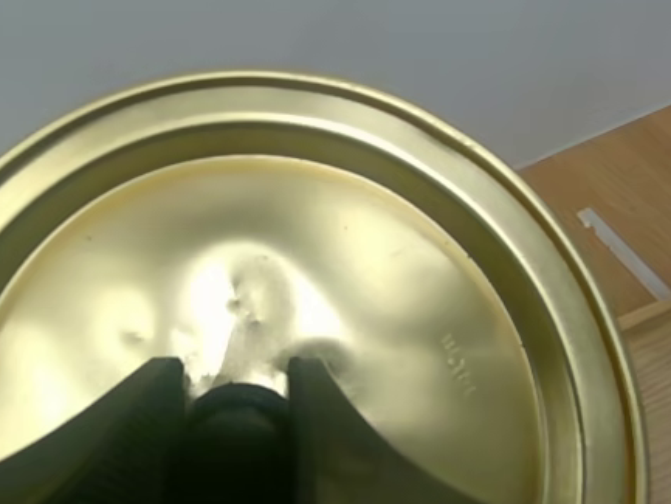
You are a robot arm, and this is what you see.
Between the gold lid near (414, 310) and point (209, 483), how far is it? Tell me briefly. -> ~6.0 cm
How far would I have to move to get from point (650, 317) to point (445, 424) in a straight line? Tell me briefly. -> roughly 28.4 cm
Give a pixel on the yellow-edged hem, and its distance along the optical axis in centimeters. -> I can't answer that: there isn't a yellow-edged hem in the photo.
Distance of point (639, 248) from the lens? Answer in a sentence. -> Point (639, 248) sits about 42.6 cm away.
